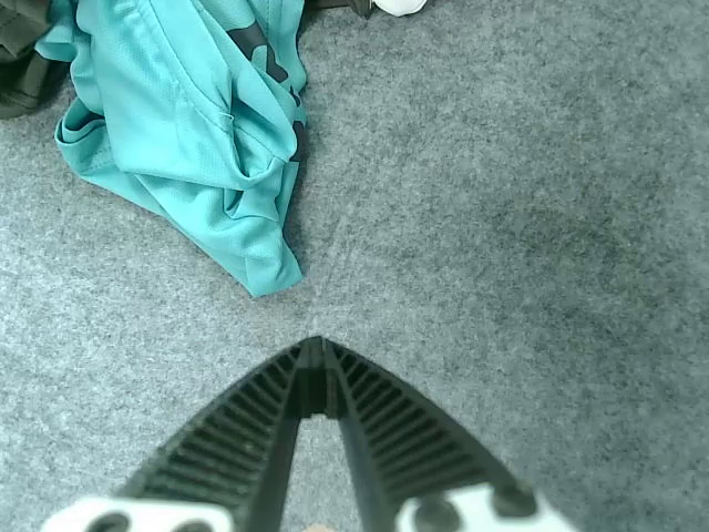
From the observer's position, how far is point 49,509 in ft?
0.907

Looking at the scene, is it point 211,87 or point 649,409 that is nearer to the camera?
point 211,87

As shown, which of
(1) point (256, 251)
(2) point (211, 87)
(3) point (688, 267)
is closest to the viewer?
(2) point (211, 87)

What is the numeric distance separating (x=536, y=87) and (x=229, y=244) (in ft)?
0.590

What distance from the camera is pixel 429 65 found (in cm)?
26.8

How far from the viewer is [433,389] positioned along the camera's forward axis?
269 mm

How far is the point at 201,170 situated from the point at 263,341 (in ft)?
0.318

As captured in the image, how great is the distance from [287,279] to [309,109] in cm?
9.3

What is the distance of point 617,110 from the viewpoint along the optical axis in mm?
265

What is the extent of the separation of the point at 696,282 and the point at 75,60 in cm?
33.9

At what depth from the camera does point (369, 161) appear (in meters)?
0.269

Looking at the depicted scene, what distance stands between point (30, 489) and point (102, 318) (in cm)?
10.4

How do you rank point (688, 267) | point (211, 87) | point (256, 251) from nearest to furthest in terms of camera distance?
point (211, 87) → point (256, 251) → point (688, 267)

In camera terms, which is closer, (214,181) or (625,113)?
(214,181)

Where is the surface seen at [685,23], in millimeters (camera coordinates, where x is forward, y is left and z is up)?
(263, -176, 129)

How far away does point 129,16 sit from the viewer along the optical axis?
0.230 m

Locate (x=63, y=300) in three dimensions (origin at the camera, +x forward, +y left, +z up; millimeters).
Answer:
(277, 159, -19)

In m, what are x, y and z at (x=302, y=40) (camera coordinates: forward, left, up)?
(0.270, 0.027, 0.122)

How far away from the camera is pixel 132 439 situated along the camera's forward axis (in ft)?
0.904

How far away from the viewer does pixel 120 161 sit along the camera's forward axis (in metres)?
0.243

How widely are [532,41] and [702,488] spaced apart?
255 mm

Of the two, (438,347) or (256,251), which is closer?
(256,251)

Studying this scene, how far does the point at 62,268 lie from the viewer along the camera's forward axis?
276 millimetres
